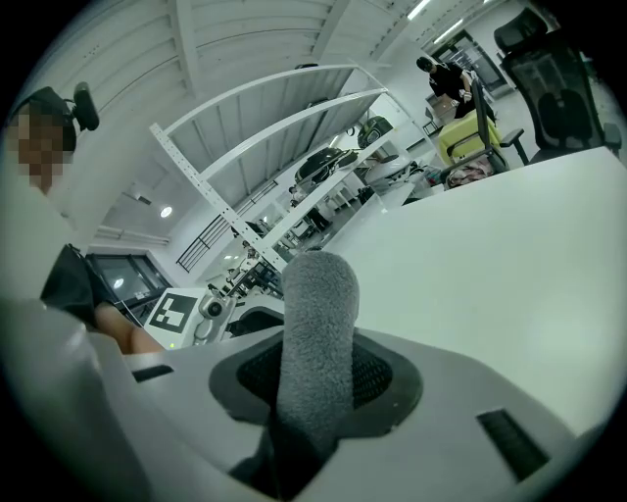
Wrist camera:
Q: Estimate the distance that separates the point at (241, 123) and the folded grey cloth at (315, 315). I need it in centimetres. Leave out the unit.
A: 141.8
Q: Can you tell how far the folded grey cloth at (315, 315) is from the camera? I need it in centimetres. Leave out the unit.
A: 6.7
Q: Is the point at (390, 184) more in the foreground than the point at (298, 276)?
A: Nope
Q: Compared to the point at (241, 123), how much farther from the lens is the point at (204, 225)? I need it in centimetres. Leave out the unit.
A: 443.6
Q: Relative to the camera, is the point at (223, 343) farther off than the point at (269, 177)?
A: Nope
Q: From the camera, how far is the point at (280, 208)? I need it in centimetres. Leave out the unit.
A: 665.0
